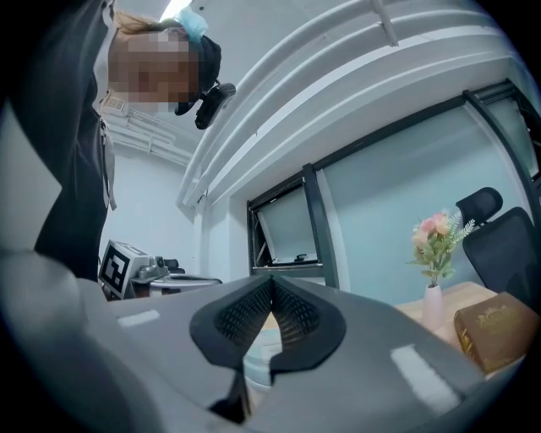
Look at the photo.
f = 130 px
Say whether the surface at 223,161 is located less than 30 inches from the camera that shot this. No.
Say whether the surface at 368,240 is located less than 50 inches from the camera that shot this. Yes.
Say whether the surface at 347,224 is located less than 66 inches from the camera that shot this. Yes.
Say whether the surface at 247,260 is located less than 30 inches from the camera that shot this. No.
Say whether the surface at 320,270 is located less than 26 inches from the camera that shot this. No.
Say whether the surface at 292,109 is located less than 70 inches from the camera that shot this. Yes.
